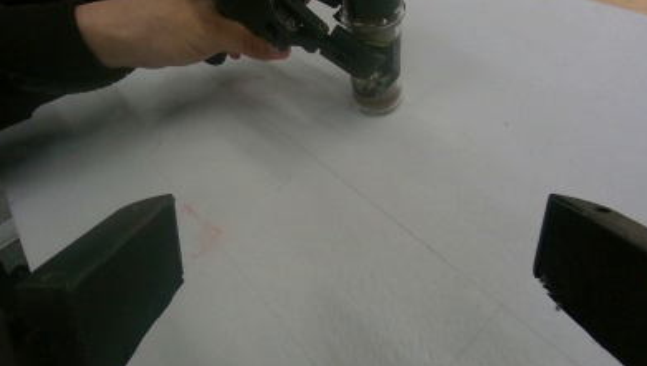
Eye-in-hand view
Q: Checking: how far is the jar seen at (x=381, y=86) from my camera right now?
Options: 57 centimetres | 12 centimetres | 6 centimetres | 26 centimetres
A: 26 centimetres
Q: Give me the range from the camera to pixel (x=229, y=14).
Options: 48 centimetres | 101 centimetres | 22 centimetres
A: 22 centimetres
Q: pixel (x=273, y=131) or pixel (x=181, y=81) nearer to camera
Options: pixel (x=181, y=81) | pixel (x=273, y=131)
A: pixel (x=273, y=131)
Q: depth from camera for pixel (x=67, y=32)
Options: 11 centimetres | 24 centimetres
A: 24 centimetres
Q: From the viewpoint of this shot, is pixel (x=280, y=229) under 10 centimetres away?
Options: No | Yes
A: No
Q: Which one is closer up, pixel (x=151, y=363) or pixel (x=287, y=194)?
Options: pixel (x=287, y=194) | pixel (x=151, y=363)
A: pixel (x=151, y=363)
